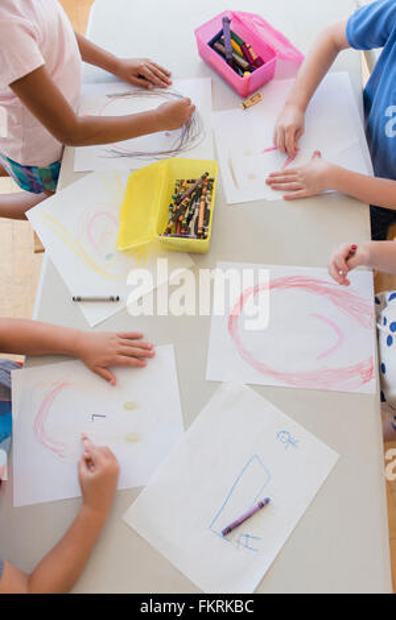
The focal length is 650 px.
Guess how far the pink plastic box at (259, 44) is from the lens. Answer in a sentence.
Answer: Looking through the camera, the pink plastic box at (259, 44) is about 48.6 in away.
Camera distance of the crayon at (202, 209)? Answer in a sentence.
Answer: The range from the camera to the crayon at (202, 209) is 42.7 in.
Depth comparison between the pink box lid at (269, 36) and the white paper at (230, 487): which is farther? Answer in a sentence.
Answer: Of the pink box lid at (269, 36) and the white paper at (230, 487), the one sitting further away is the pink box lid.
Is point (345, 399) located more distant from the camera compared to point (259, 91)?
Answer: no
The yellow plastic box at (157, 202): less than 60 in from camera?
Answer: yes
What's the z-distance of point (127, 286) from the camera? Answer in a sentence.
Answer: Point (127, 286) has a depth from the camera of 42.5 in.
